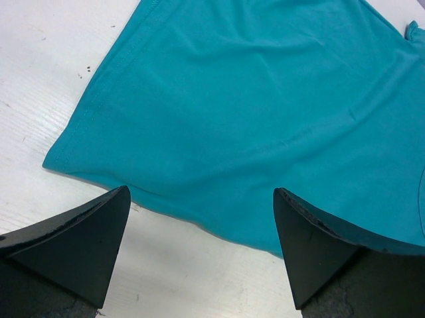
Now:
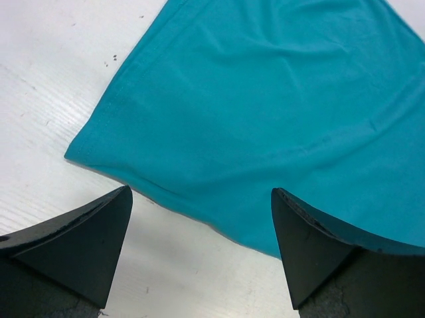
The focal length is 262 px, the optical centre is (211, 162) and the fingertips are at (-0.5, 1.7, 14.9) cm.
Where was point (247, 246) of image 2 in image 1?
[236, 243]
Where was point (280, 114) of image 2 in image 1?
[259, 110]
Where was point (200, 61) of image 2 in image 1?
[174, 63]
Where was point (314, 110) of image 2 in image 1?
[293, 103]
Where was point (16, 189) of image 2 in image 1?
out of view
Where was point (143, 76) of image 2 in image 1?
[118, 81]
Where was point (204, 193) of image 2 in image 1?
[188, 193]
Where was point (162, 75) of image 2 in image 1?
[137, 79]
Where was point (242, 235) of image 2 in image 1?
[231, 232]
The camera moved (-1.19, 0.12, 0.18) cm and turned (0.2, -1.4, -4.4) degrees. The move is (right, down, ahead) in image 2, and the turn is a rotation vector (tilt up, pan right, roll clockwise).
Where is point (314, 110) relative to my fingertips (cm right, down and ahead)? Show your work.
Same point in image 1: (293, 103)
Lens distortion: small
With the camera's turn undone = (293, 103) rotated by (-0.2, 1.4, 4.4) degrees = (304, 110)
Disparity in x = 304 - 314 = -10 px
Pixels from centre = 304 - 211 = 93 px
Depth = (focal length * move right - pixels from centre * move ahead) / disparity = (262 * (-1.19) - 93 * 0.18) / (-10) = (-311.78 - 16.74) / (-10) = -328.52 / (-10) = 32.9 cm
Right of the camera ≈ 13.1 cm
Down from the camera ≈ -6.6 cm
Offset = (right, down, depth) - fingertips = (13.1, -6.6, 32.9) - (-0.5, 1.7, 14.9) = (13.6, -8.3, 18.0) cm
Is that point where the fingertips would close? no
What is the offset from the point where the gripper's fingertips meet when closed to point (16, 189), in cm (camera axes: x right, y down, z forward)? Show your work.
Same point in image 1: out of view, so can't triangulate
Estimated depth ≈ 20.1 cm
Right of the camera ≈ -15.2 cm
Down from the camera ≈ 2.2 cm
Offset = (right, down, depth) - fingertips = (-15.2, 2.2, 20.1) - (-0.5, 1.7, 14.9) = (-14.7, 0.5, 5.2) cm
Is that point where the fingertips would close? no
